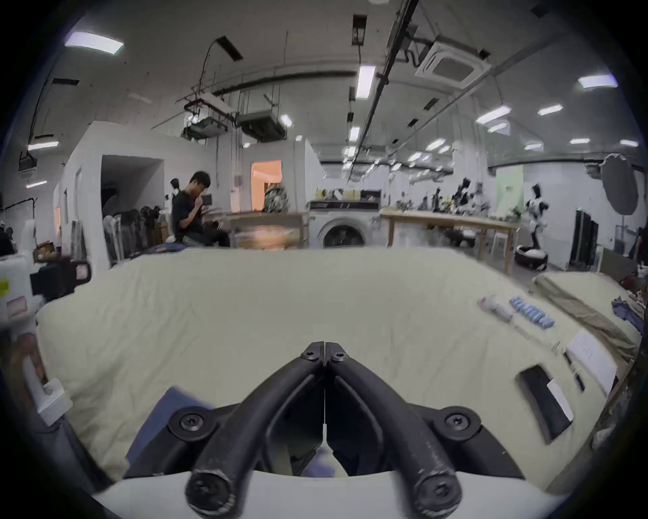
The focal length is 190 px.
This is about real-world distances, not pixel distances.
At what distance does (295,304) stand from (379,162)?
8.715 meters

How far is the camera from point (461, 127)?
4.344 metres

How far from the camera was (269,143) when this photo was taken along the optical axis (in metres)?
5.772

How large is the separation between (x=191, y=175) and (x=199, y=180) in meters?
4.314

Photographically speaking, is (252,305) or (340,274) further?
(340,274)

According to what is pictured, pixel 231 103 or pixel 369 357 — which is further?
pixel 231 103

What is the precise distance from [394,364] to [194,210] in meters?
2.147

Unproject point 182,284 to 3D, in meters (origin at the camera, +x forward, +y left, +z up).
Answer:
(0.570, 0.512, -0.090)

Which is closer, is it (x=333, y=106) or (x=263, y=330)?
(x=263, y=330)

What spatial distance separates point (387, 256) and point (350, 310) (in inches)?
20.14

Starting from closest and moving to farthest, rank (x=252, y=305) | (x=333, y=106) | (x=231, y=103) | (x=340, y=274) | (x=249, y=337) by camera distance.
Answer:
(x=249, y=337)
(x=252, y=305)
(x=340, y=274)
(x=231, y=103)
(x=333, y=106)

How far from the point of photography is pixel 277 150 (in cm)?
584.3

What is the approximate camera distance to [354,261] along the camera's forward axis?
82.4 centimetres

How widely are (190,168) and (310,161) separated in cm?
431.9

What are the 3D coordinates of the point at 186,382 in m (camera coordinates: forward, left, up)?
(0.223, 0.232, -0.207)

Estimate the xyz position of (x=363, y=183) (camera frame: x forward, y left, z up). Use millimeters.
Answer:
(7810, -1718, 3284)

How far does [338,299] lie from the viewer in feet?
1.662

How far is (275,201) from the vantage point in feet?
5.673

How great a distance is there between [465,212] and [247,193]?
21.816 ft

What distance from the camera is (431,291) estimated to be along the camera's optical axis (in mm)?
525

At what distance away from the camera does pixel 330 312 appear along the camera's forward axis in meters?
0.450

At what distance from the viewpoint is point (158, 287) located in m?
0.528

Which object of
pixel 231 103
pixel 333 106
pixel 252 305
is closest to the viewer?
pixel 252 305
